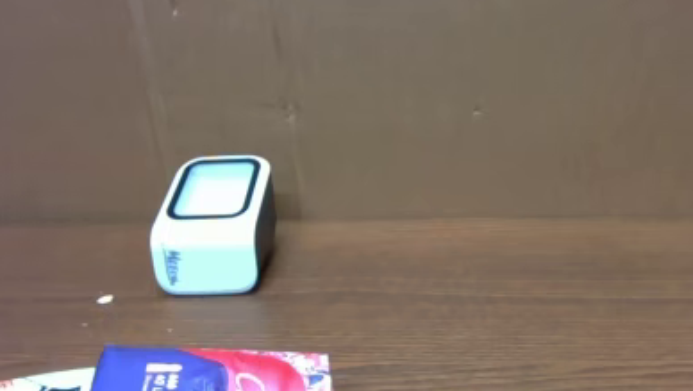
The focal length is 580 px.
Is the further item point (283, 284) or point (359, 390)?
point (283, 284)

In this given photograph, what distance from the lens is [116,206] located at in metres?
0.711

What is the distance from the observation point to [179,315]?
49.6 cm

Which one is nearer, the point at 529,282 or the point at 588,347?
the point at 588,347

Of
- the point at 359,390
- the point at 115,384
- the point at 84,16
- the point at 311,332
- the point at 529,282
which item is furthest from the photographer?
the point at 84,16

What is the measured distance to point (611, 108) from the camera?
0.566 metres

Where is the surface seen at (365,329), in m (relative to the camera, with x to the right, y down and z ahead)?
(0.016, 0.105, 0.450)

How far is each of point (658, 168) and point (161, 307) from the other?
505 mm

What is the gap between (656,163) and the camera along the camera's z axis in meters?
0.576

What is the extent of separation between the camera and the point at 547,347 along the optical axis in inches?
15.82

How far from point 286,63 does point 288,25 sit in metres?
0.036

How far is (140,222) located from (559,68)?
49.2cm

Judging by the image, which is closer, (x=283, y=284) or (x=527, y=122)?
(x=283, y=284)

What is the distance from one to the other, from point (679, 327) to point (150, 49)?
0.561 metres

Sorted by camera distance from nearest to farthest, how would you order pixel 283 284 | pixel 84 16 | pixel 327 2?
pixel 283 284
pixel 327 2
pixel 84 16

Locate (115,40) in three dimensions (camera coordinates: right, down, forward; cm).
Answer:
(-23.0, -15.6, 63.7)

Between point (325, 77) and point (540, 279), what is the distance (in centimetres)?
29.5

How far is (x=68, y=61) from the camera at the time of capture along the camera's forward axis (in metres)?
0.656

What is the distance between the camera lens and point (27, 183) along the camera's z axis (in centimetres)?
72.1

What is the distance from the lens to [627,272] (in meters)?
0.489

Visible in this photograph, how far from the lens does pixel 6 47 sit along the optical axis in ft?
2.172

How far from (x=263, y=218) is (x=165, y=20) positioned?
0.233m

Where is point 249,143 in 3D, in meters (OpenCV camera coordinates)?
(-0.101, -0.054, 0.652)
